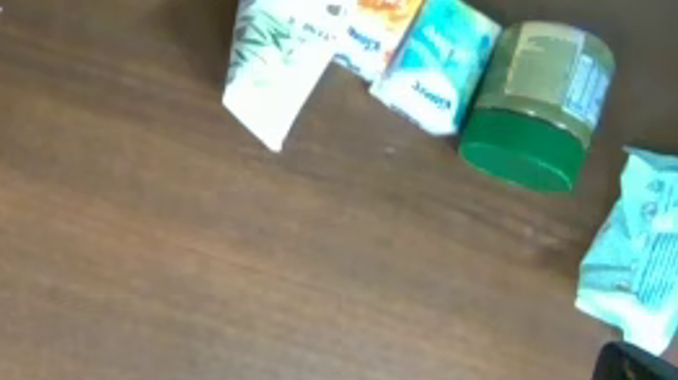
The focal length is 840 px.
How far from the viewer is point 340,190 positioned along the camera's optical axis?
511 millimetres

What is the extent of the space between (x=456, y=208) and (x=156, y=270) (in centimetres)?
19.0

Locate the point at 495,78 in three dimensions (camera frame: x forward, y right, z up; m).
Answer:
(0.504, 0.088, 0.065)

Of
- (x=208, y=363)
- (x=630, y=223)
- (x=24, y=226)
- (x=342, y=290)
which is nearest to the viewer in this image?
(x=24, y=226)

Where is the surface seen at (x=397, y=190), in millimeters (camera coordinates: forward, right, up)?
(526, 33, 1)

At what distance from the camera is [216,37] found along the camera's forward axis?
0.484 meters

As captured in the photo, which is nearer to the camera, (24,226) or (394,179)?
(24,226)

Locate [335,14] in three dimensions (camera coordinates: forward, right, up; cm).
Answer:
(47.4, -0.3, 9.9)

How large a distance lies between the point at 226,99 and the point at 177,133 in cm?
5.1

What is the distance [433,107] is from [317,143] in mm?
71

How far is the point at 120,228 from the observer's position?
460mm

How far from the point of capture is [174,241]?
47.2 cm

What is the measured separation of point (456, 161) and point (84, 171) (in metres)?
0.229

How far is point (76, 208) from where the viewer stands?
45.0 centimetres

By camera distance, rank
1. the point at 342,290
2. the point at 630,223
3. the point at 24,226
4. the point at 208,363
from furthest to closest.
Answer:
the point at 630,223
the point at 342,290
the point at 208,363
the point at 24,226

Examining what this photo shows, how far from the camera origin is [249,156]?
0.490m

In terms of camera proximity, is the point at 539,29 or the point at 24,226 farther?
the point at 539,29

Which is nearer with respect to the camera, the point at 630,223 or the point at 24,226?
the point at 24,226

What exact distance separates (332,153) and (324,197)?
0.087 feet

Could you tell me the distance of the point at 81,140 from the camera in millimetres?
452

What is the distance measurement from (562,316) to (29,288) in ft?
1.075

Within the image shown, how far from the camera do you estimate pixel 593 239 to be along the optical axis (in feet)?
1.896

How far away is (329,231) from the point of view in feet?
1.669
